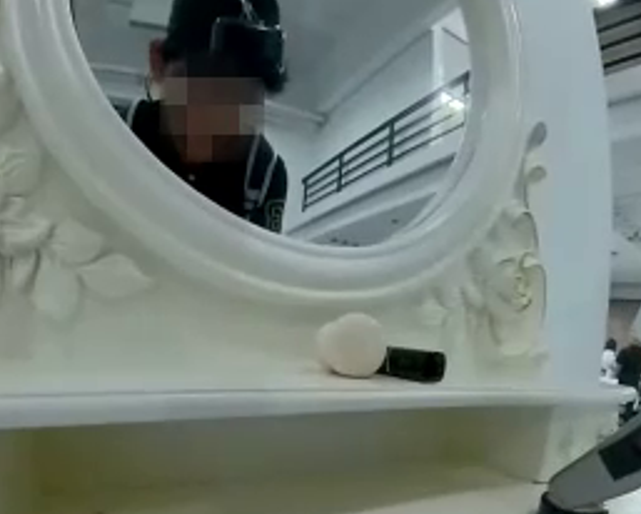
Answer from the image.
The distance between the lens and the surface at x=61, y=310 is 213 mm.
Between the surface at x=442, y=290 and the surface at x=487, y=153, the distance is 202 mm.
The camera sees the surface at x=487, y=153 at a depth of 446 mm.
From where the picture was taken, the surface at x=405, y=363 is about 225 mm away.
